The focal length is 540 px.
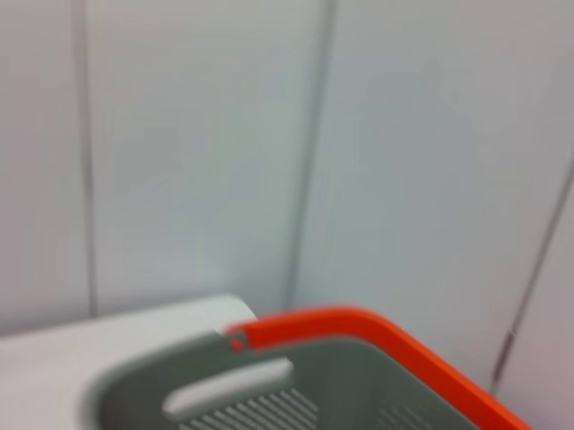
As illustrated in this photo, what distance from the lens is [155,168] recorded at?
2.221 feet

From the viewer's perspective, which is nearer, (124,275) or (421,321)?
(421,321)

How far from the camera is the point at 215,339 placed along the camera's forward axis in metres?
0.398

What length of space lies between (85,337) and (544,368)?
0.498 m

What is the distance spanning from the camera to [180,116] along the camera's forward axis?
26.10 inches

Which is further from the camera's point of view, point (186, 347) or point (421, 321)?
point (421, 321)

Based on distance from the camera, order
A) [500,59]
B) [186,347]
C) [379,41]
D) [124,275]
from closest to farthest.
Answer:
[186,347] < [500,59] < [379,41] < [124,275]

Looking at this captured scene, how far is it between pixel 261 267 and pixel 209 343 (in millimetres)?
437

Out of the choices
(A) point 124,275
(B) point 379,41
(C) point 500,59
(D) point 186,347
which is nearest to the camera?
(D) point 186,347

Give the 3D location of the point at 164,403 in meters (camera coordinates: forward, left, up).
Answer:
(0.395, 0.092, -0.133)

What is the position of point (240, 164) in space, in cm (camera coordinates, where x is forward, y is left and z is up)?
(73.3, 7.0, 7.4)

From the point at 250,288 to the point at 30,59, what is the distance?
44.0 centimetres

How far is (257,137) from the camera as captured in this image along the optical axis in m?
0.727

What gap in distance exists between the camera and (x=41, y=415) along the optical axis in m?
0.543

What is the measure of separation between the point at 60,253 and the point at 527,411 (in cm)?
54.1

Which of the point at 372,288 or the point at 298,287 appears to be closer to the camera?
the point at 372,288

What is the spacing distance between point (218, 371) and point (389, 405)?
15.4 cm

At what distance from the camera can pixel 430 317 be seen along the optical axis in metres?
0.596

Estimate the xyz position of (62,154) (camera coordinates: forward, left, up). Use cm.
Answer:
(61.3, 25.7, 7.2)

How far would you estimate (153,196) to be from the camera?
27.28 inches

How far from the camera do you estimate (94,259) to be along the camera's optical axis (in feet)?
2.270

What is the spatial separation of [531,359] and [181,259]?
458 millimetres

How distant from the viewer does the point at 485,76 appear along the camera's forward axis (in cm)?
49.6
